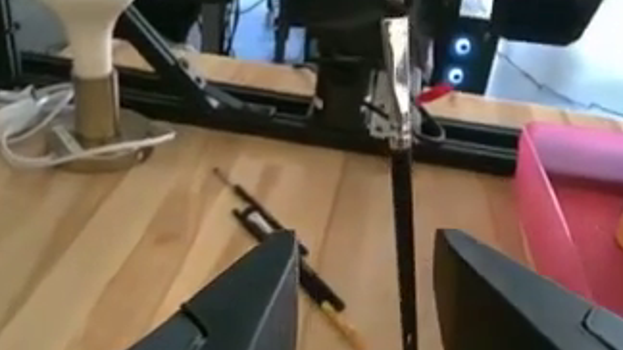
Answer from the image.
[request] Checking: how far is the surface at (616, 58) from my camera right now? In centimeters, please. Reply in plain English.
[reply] The distance between the lens and the surface at (616, 58) is 328.9 cm.
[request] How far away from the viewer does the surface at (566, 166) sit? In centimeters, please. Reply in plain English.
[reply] The surface at (566, 166) lies at roughly 58.8 cm from the camera.
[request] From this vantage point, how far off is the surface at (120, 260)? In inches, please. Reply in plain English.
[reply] In camera coordinates, the surface at (120, 260) has a depth of 18.2 in.
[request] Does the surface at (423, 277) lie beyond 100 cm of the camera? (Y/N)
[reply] N
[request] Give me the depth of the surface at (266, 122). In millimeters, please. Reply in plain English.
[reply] The range from the camera to the surface at (266, 122) is 630 mm.
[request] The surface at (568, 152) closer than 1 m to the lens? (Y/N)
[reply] Y
